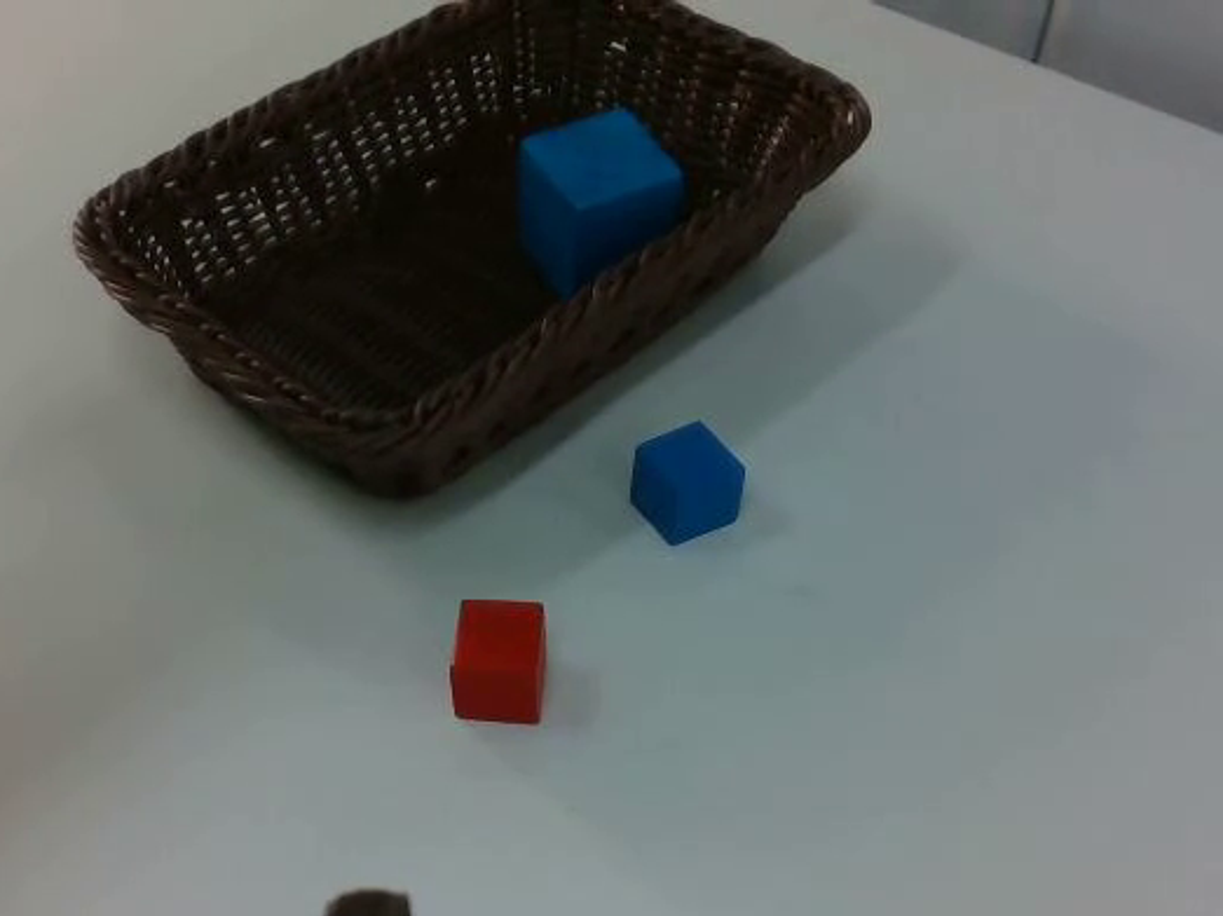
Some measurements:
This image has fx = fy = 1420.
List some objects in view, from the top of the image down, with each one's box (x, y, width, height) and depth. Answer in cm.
- brown wicker basket: [75, 0, 794, 494], 62.3 cm
- blue cube: [518, 110, 166, 188], 55.2 cm
- blue cube: [630, 422, 115, 124], 50.8 cm
- red cube: [450, 600, 96, 124], 45.4 cm

